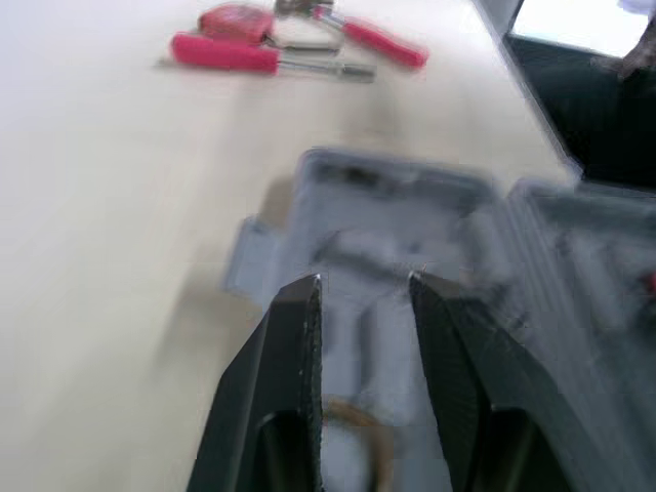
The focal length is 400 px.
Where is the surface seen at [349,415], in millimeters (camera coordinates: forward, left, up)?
(141, -8, -59)

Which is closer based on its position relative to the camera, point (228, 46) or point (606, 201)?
point (606, 201)

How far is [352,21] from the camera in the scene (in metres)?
0.416

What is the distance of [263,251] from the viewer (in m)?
0.178

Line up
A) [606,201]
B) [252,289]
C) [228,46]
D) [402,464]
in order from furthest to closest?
[228,46] → [606,201] → [252,289] → [402,464]

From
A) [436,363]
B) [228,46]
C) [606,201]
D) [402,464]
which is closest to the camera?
[436,363]

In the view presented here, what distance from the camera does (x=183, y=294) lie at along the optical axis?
0.591ft

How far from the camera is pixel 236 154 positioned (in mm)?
256

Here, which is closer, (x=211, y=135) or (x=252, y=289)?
(x=252, y=289)

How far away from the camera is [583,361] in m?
0.167

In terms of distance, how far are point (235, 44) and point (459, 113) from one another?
197 millimetres

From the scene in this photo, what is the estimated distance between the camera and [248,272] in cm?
16.6

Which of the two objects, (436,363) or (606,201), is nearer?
(436,363)

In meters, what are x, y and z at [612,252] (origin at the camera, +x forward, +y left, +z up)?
(0.211, -0.152, -0.002)

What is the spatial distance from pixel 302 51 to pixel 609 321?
1.094 feet

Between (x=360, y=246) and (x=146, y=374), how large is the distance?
0.107 m

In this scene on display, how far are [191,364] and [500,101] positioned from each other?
1.100ft

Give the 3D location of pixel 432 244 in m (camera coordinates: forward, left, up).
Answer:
(0.205, -0.054, 0.002)

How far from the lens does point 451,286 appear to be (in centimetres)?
8.4

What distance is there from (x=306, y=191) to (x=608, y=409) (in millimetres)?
166

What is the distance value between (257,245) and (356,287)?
48mm

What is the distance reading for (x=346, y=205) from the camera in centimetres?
21.8

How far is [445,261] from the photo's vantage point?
0.651 feet
